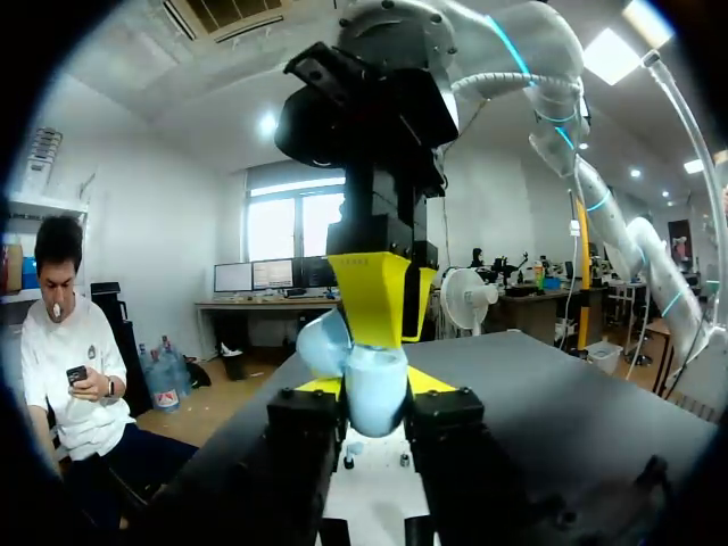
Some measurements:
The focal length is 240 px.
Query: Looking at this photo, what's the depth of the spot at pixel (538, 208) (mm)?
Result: I'd estimate 2568 mm.
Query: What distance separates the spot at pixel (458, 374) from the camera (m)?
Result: Roughly 0.427 m from the viewpoint.
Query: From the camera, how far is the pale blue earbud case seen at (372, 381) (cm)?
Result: 8.4 cm.
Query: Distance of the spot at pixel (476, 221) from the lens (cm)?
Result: Roughly 267.9 cm.
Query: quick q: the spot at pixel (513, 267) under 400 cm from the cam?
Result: Yes.
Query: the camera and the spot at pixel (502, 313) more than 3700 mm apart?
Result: No.
